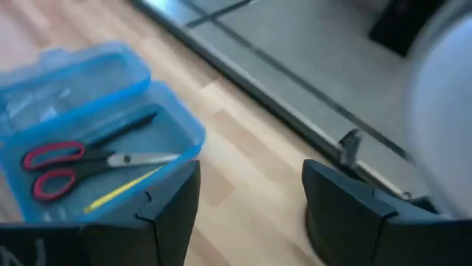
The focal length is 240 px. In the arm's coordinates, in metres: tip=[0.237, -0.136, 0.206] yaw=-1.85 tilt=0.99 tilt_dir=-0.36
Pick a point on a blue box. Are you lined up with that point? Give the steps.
Blue box: pixel (71, 97)
Spot straight below the gripper: (222, 254)
Gap right in the image ~ -0.246 m
Gap up in the image ~ 0.216 m
Image right, in the arm's axes = (cos(yaw), sin(yaw)) = (cos(-1.85), sin(-1.85)) = (-0.276, -0.961)
Image up, in the arm's axes = (-sin(yaw), cos(yaw)) = (0.961, -0.276)
Move = gap right * image right + gap up * image up = -0.246 * (-0.276, -0.961) + 0.216 * (0.961, -0.276) = (0.275, 0.177) m
Goal = tip + move = (0.237, -0.136) + (0.275, 0.177) = (0.512, 0.041) m
Distance to move = sqrt(0.275**2 + 0.177**2) = 0.327 m
Lined up (within 0.02 m)? 0.327 >= 0.02, so no
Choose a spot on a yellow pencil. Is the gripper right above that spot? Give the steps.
Yellow pencil: pixel (108, 196)
Spot straight below the gripper: (222, 254)
Gap right in the image ~ -0.137 m
Gap up in the image ~ 0.054 m
Image right, in the arm's axes = (cos(yaw), sin(yaw)) = (cos(-1.85), sin(-1.85)) = (-0.276, -0.961)
Image up, in the arm's axes = (-sin(yaw), cos(yaw)) = (0.961, -0.276)
Move = gap right * image right + gap up * image up = -0.137 * (-0.276, -0.961) + 0.054 * (0.961, -0.276) = (0.090, 0.117) m
Goal = tip + move = (0.237, -0.136) + (0.090, 0.117) = (0.327, -0.019) m
Distance to move = sqrt(0.090**2 + 0.117**2) = 0.148 m
Lined up (within 0.02 m)? 0.148 >= 0.02, so no
